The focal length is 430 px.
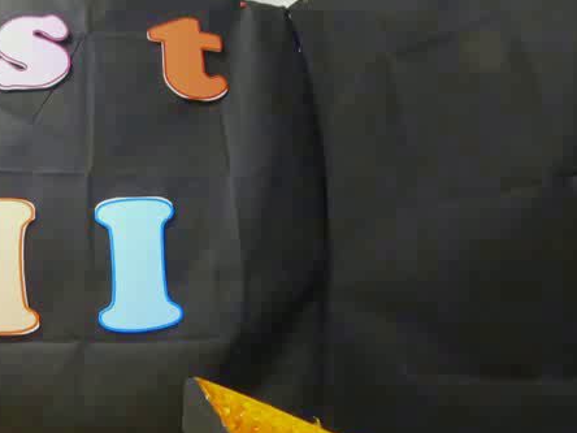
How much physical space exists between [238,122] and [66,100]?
0.380 m

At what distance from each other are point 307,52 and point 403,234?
616 mm

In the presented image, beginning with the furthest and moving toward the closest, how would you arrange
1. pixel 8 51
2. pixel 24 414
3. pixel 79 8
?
1. pixel 79 8
2. pixel 8 51
3. pixel 24 414

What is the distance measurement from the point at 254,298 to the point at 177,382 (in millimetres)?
238

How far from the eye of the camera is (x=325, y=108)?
1053mm

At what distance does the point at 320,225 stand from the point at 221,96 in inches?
15.58

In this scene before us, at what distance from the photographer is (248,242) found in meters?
0.868

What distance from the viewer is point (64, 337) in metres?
0.649

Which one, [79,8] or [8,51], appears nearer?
[8,51]

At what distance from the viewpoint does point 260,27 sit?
42.92 inches

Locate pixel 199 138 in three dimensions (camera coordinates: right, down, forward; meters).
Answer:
(-0.184, -0.190, 0.894)

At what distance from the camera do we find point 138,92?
852 millimetres

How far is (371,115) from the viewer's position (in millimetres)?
941

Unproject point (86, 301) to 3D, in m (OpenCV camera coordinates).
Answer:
(-0.350, 0.173, 0.684)

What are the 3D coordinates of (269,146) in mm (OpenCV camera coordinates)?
(-37, -175, 956)

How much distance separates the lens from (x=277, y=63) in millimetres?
1068

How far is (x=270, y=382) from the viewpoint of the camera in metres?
0.852

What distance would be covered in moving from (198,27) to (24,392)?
1031mm

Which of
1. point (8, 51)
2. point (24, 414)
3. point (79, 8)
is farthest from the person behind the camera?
point (79, 8)

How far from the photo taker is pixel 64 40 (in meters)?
0.811

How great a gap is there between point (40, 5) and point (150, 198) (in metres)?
0.634

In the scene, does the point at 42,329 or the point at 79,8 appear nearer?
the point at 42,329

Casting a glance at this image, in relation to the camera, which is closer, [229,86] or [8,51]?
[8,51]
